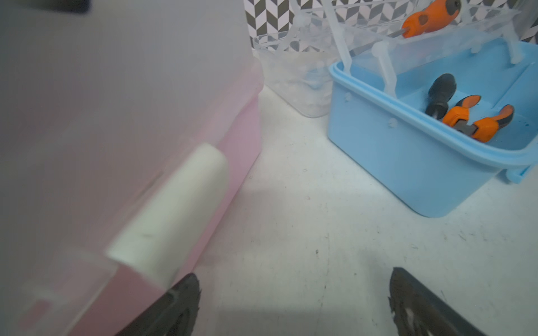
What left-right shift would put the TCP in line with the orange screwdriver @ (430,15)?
right by 182 mm
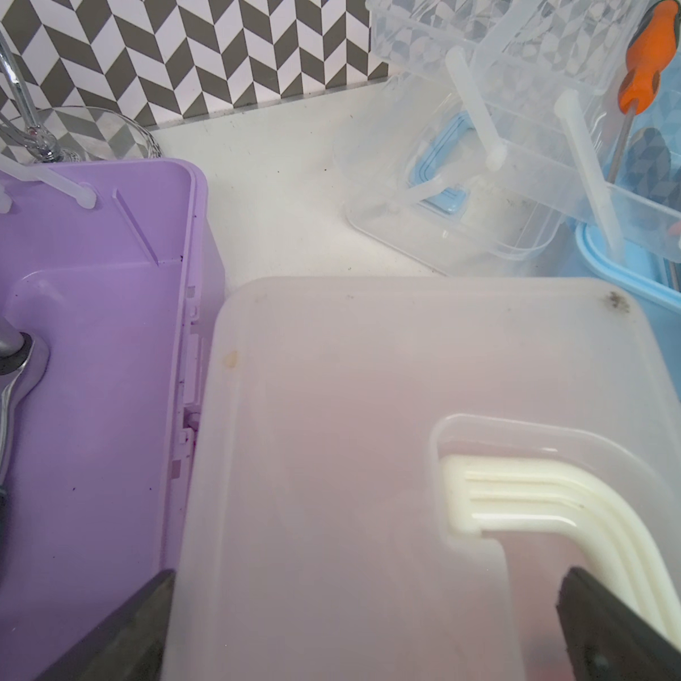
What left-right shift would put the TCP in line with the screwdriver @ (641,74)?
right by 191 mm
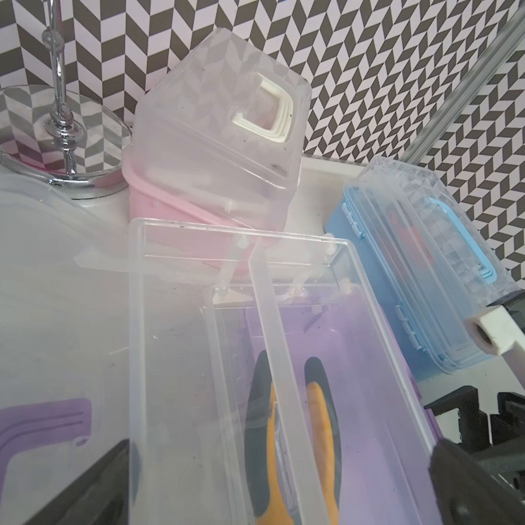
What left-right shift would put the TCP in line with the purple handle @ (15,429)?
left by 170 mm
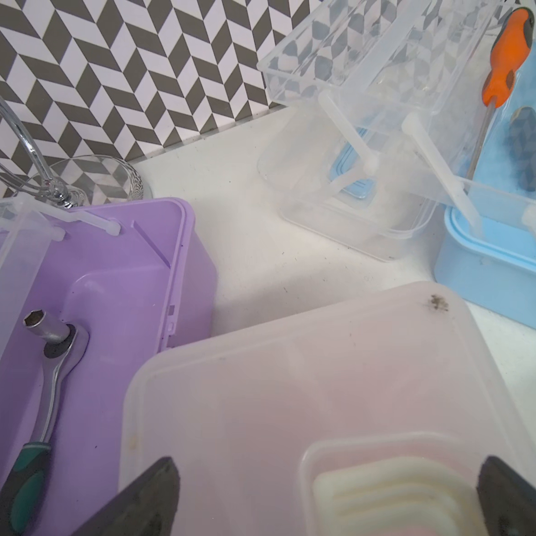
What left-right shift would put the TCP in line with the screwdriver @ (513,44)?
right by 174 mm
